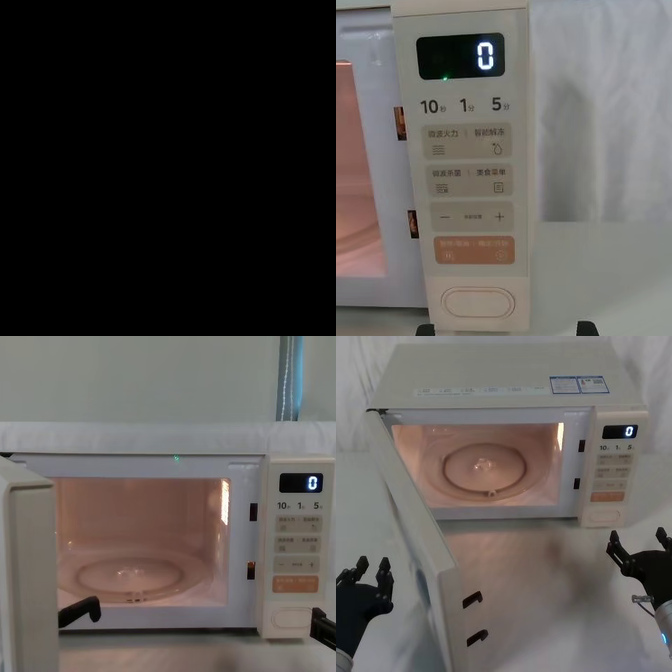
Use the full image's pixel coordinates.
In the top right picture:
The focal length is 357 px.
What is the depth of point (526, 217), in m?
0.247
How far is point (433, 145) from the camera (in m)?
0.233
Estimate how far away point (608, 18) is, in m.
0.489
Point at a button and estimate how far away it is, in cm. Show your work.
Pixel: (478, 303)
Opposite edges: (442, 302), (514, 302)
Apparent span = 514 − 442 = 72 px
Actual span ≈ 5.7 cm
Distance from the camera = focal length × actual span ÷ apparent span = 357 × 5.7 ÷ 72 = 28.3 cm
